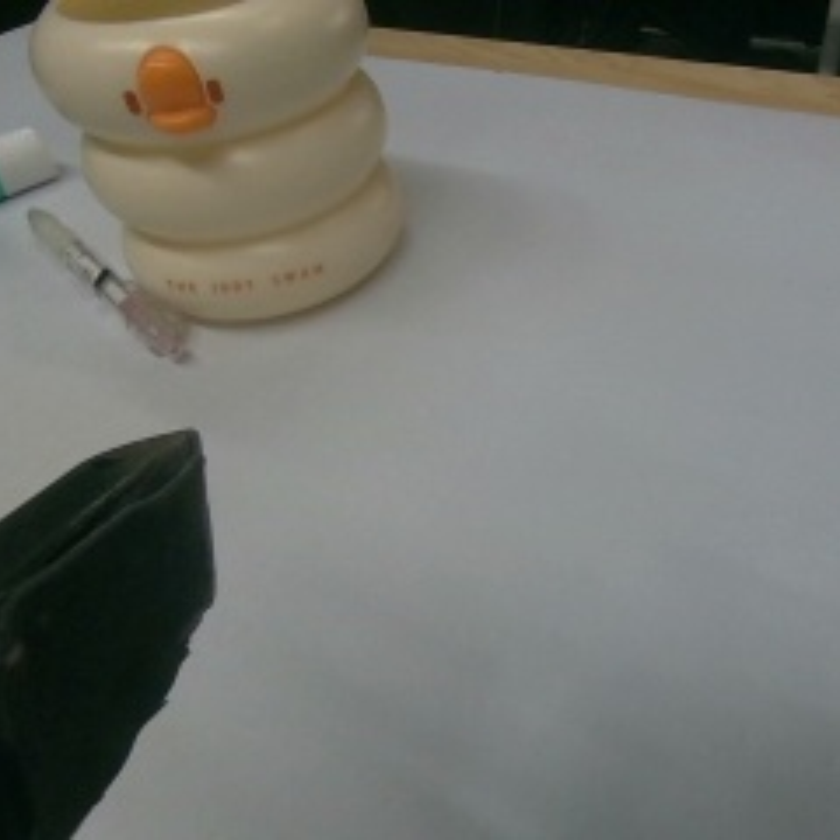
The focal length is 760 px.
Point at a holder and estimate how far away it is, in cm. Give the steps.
Pixel: (218, 148)
Endpoints: (82, 161), (383, 161)
Size in the image = 383 - 82 = 301 px
Physical size: about 9.5 cm
Depth = focal length * physical size / size in the image = 760 * 9.5 / 301 = 24.0 cm
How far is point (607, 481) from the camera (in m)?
0.21
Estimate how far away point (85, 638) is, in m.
0.06
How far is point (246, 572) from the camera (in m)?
0.20
